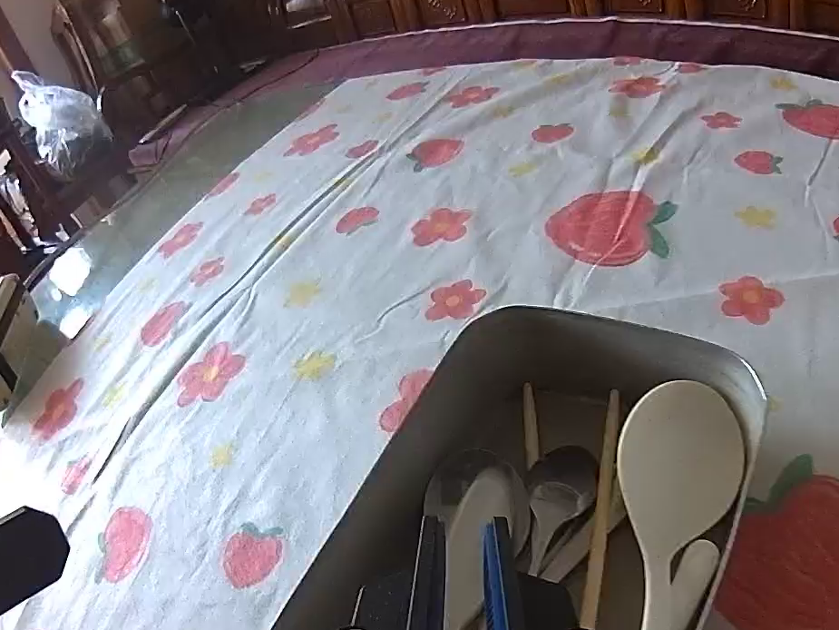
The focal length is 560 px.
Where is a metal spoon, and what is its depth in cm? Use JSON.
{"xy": [562, 480], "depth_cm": 22.4}
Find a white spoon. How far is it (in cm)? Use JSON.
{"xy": [678, 456], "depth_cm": 19.3}
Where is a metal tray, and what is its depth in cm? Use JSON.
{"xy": [572, 357], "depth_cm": 23.3}
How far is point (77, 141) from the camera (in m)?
1.30
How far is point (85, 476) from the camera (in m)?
0.32
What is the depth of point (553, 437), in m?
0.24
